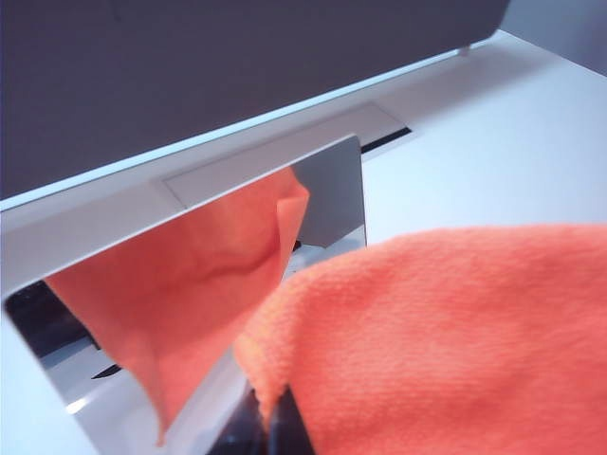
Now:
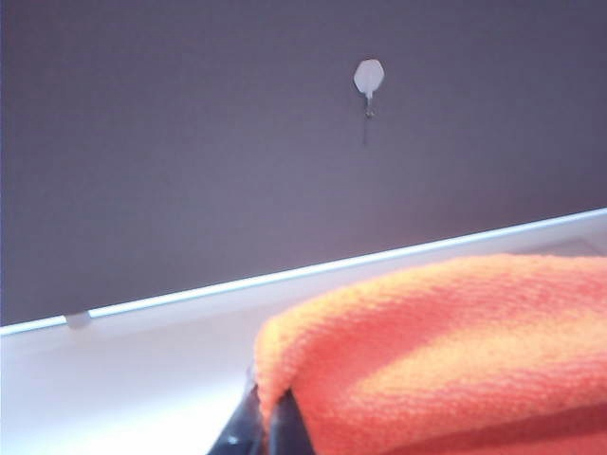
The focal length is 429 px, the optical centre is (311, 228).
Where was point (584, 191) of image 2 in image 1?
[366, 56]
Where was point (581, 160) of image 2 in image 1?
[356, 25]
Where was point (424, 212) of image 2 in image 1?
[213, 94]
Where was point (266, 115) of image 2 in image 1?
out of view
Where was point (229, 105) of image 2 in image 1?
out of view
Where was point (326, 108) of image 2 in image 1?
out of view
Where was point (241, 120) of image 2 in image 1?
out of view
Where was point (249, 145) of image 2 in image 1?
out of view
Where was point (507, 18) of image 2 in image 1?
out of view
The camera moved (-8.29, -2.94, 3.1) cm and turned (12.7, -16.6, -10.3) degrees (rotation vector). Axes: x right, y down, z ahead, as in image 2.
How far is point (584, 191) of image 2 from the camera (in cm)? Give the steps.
Same point in image 1: (366, 56)
Lens distortion: small
With the camera's turn undone = (366, 56) rotated by (-12.7, 16.6, 10.3) degrees = (517, 173)
Shift in x = 517 - 584 = -67 px
Pixels from centre = 517 - 311 = 206 px
Depth = (focal length · move right - pixels from centre · move ahead) / shift = (429 · (-8.29) - 206 · 3.1) / (-67) = (-3556.41 - 638.6) / (-67) = -4195.01 / (-67) = 62.6 cm
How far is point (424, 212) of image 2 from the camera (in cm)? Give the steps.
Same point in image 1: (213, 94)
Lens distortion: small
With the camera's turn undone = (213, 94) rotated by (-12.7, 16.6, 10.3) degrees = (356, 191)
Shift in x = 356 - 424 = -68 px
Pixels from centre = 356 - 311 = 45 px
Depth = (focal length · move right - pixels from centre · move ahead) / shift = (429 · (-8.29) - 45 · 3.1) / (-68) = (-3556.41 - 139.5) / (-68) = -3695.91 / (-68) = 54.4 cm
